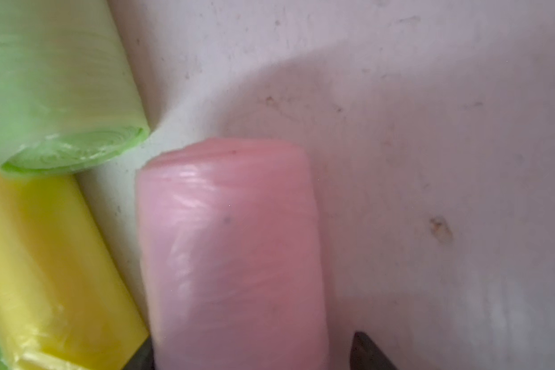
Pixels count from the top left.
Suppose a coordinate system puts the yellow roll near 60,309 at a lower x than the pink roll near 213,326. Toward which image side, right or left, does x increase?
right
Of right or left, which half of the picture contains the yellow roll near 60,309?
left
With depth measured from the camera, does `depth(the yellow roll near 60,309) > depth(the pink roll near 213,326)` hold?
yes
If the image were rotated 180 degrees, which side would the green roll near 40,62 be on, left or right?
right
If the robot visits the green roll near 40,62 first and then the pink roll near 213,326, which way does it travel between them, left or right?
right
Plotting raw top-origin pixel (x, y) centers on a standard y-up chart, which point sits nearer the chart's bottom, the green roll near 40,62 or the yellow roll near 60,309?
the green roll
